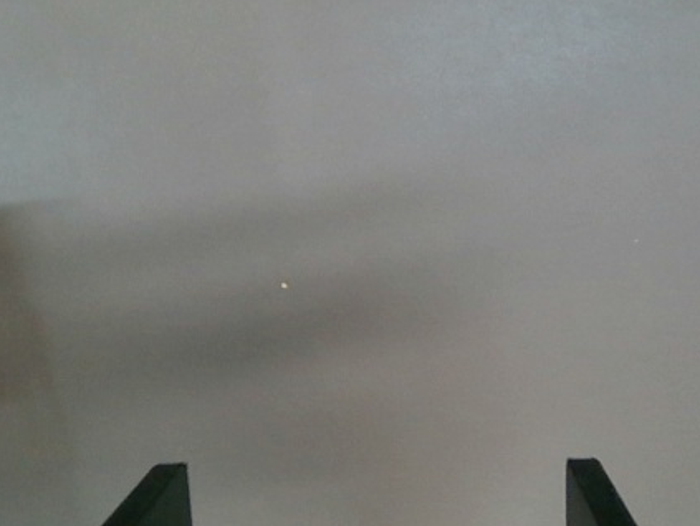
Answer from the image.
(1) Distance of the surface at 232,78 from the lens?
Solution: About 55.0 cm.
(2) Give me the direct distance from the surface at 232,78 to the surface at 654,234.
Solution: Around 38.6 cm.
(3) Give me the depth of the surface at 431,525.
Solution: It's roughly 62.4 cm from the lens.
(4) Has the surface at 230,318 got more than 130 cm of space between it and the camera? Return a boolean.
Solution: false
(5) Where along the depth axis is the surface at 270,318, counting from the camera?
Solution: 59.5 cm.
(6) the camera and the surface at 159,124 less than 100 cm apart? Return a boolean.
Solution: true
